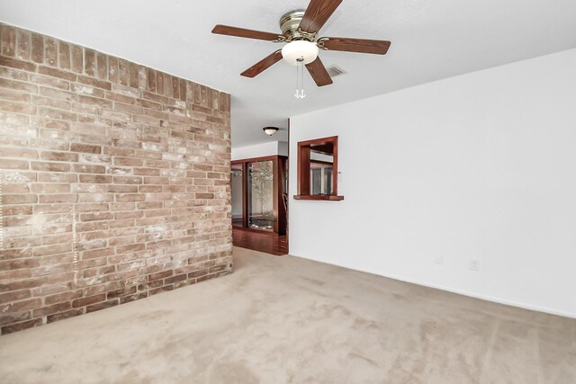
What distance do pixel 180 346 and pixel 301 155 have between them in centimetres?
328

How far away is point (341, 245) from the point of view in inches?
157

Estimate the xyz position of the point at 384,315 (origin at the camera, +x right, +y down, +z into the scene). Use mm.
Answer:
(879, 1120, 2404)

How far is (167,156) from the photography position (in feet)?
9.64

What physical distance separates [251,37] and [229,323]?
221cm

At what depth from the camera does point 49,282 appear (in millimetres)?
2217

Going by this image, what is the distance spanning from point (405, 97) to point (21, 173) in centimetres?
394

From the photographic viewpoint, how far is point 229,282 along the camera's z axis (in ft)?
10.5

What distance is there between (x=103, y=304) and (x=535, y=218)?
419 cm

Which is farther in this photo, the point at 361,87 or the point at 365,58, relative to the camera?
the point at 361,87

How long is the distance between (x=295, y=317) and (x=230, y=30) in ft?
7.52

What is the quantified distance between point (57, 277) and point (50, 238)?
339 millimetres

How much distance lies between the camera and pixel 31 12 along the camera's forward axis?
191 cm

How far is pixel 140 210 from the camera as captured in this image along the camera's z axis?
107 inches

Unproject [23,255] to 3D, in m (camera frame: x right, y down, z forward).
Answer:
(-2.10, 0.51, 2.11)

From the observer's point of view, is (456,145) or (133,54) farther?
(456,145)

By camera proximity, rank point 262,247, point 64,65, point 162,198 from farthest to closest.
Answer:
point 262,247 → point 162,198 → point 64,65

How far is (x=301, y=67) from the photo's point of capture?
8.95 feet

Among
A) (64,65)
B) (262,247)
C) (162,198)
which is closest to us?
(64,65)

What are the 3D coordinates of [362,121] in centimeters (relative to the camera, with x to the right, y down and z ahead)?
(105, -99, 374)

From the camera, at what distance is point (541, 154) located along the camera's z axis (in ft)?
8.28

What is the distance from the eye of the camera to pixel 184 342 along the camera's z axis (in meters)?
1.96

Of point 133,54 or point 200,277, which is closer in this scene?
point 133,54
